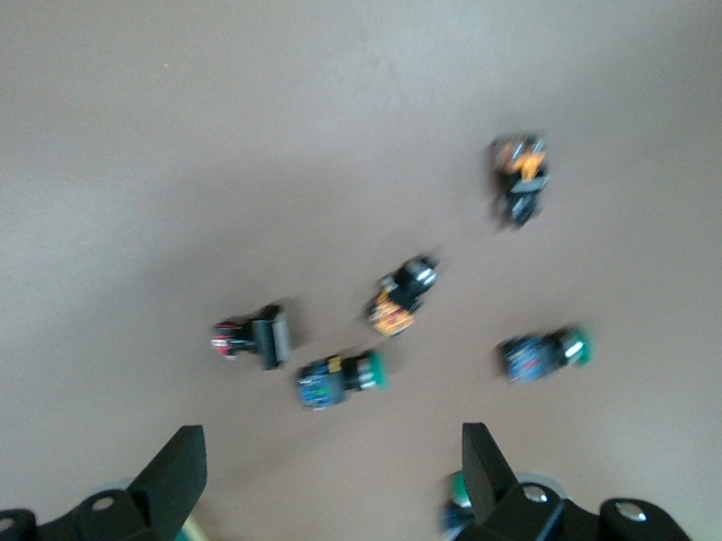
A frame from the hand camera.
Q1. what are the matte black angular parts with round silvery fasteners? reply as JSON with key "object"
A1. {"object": "gripper fingers"}

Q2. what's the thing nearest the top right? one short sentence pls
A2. It's a small, blurry dark item with an orange patch, too unclear to name for sure.

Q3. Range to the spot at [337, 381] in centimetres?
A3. Around 40 centimeters

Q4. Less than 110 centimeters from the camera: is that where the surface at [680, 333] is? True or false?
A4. True

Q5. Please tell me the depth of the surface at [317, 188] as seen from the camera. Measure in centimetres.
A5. Around 37 centimeters

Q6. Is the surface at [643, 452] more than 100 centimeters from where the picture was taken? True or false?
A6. False

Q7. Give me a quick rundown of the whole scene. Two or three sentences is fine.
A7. Several small dark items with coloured parts, including blue, teal, orange and red, are scattered on a plain grey surface. The black gripper fingers show at the bottom edge, and one of them partly covers another small item. The small items are blurry, so it's hard to say exactly what they are.

